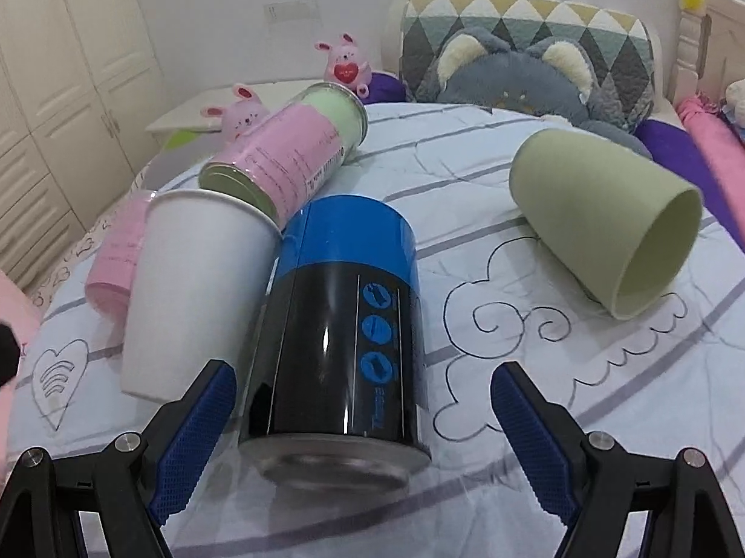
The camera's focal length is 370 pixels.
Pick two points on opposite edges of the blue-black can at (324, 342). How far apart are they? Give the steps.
Real span: about 5.7 cm
Opposite edges: (258, 342), (421, 342)
Apparent span = 421 - 258 = 163 px
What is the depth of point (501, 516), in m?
0.111
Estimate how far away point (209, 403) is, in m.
0.094
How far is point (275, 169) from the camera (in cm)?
21.8
